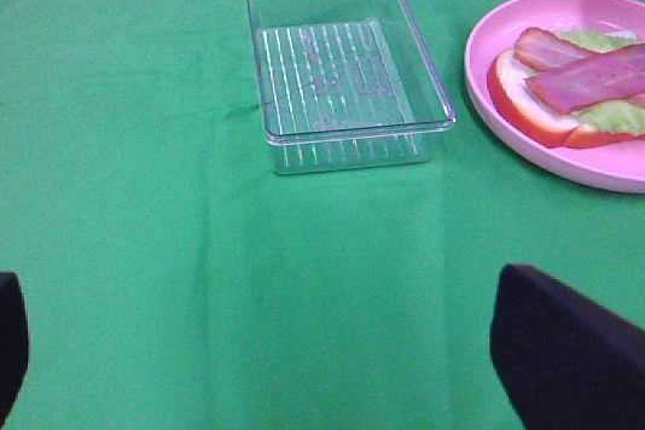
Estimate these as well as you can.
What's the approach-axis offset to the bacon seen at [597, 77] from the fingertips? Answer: About 34.6 centimetres along the axis.
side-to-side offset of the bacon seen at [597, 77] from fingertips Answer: 26.5 centimetres right or so.
